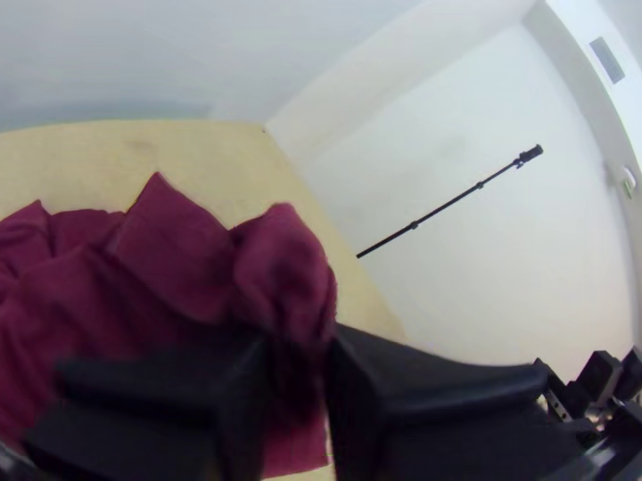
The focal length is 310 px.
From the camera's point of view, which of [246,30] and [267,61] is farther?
[267,61]

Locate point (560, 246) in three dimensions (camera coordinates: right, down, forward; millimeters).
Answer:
(1313, 24, 1305)

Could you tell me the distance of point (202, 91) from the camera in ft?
1.681

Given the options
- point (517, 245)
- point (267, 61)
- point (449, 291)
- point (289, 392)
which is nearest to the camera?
point (289, 392)

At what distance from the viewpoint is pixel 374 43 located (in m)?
0.743

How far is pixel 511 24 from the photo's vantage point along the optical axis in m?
1.157

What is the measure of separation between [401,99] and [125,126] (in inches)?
62.09

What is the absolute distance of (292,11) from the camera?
0.436m

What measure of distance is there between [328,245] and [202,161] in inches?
9.55

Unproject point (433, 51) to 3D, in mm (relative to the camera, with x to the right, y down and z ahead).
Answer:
(497, -807, 1073)

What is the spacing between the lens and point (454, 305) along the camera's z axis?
5.380 ft

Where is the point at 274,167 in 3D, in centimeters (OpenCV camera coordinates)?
(-7.6, -12.2, 49.3)

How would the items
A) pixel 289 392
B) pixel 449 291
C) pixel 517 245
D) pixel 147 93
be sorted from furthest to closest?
pixel 449 291
pixel 517 245
pixel 147 93
pixel 289 392

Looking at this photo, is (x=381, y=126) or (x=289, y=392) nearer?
(x=289, y=392)

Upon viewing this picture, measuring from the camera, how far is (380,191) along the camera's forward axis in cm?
173.2

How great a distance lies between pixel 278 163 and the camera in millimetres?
513

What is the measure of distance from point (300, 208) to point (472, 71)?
1.494 meters

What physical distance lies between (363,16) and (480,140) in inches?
45.28

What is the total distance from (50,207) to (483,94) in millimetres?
1790

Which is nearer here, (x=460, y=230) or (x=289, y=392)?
(x=289, y=392)

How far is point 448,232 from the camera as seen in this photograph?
63.01 inches

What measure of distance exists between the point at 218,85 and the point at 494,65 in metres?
1.529

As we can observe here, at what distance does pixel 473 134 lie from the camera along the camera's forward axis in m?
1.445
